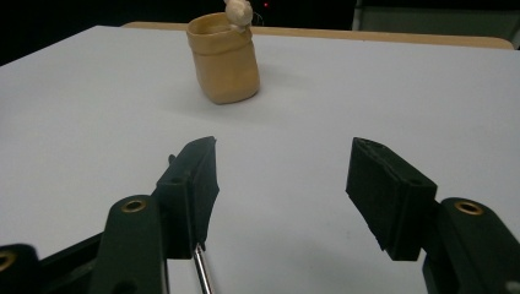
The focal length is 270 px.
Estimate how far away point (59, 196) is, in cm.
22.6
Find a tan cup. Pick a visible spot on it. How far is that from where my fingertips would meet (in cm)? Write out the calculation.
Where the fingertips would meet: pixel (280, 162), depth ≈ 11.2 cm
Tan cup: pixel (222, 48), depth ≈ 26.4 cm
Forward = object depth − fingertip depth = 26.4 − 11.2 = 15.2 cm
Right of the fingertips ≈ -4.5 cm
Down from the fingertips ≈ -10.4 cm
Distance = √(forward² + right² + down²) = √(15.2² + (-4.5)² + (-10.4)²) = 19.0 cm
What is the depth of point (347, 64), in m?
0.346
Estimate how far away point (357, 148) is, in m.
0.094
